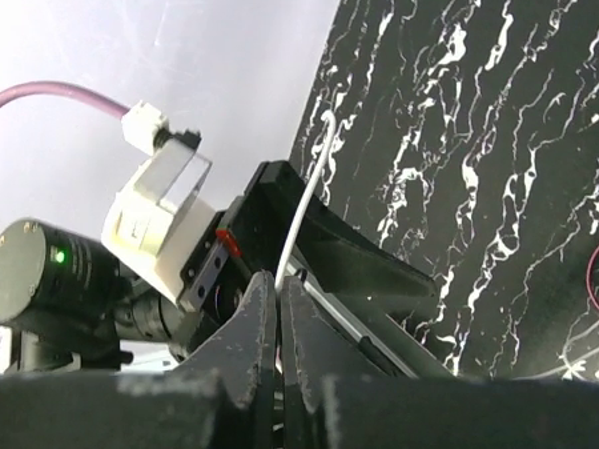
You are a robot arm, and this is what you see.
From this vantage point, how far off is the point at <163, 248>?
A: 0.250 meters
B: 0.136 meters
C: 0.461 meters
D: 0.849 meters
-> A
How far does the camera sit from the point at <320, 31>?
A: 0.440 meters
B: 0.259 meters
C: 0.747 meters
-> C
Looking at this photo, what's the depth of the point at <160, 89>?
A: 0.487 meters
B: 0.715 meters
C: 0.332 meters
-> B
i need the depth for the point at <81, 337>
A: 0.149 meters
B: 0.306 meters
C: 1.291 meters
D: 0.629 meters
-> B
Please report the distance between the lens and the point at <557, 244>.
A: 0.147 meters
B: 0.739 meters
C: 0.431 meters
D: 0.252 meters
-> C
Does the point at <533, 92> sit beyond the 0.2 meters mark from the camera?
A: Yes
B: No
-> A
